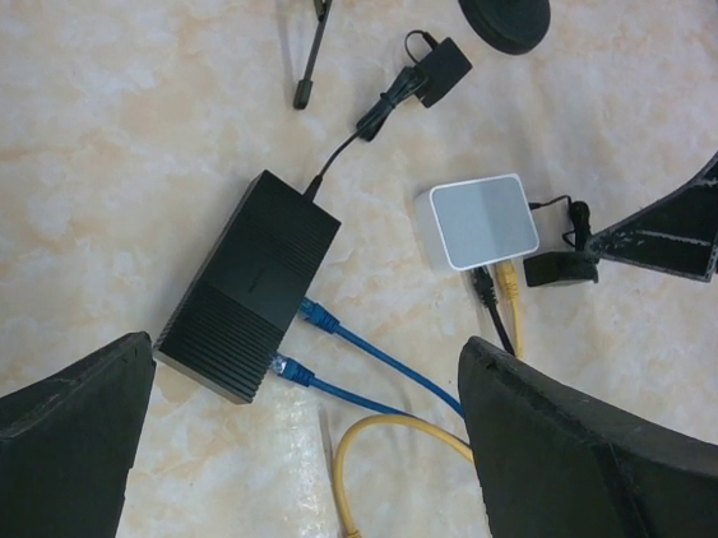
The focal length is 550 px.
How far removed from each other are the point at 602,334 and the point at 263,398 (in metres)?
0.34

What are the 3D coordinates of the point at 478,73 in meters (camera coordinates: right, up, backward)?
(0.109, 0.181, -0.527)

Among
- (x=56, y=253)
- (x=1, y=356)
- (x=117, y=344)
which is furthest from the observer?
(x=56, y=253)

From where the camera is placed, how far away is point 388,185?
44.6cm

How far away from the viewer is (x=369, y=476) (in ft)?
1.26

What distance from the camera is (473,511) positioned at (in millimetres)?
423

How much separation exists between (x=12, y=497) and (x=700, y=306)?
69.2 centimetres

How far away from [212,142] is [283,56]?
0.321 feet

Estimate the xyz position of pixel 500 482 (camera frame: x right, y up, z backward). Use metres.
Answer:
(0.030, -0.045, -0.120)

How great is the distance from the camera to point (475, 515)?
422 mm

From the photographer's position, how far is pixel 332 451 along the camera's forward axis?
375 millimetres

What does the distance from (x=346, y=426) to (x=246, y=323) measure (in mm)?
109

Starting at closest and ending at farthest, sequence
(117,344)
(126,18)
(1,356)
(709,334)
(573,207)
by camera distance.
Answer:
(117,344), (1,356), (126,18), (573,207), (709,334)

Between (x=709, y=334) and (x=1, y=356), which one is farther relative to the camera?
(x=709, y=334)

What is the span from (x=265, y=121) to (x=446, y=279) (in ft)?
0.62

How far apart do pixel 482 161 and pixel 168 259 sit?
295 mm

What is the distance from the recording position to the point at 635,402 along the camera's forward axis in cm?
54.2

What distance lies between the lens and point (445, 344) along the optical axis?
0.44m

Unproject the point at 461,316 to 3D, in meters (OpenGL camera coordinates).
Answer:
(0.081, -0.039, -0.456)

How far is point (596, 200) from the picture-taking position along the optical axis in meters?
0.57

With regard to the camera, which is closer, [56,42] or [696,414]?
[56,42]

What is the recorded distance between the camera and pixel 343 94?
443mm

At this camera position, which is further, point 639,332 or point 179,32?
point 639,332
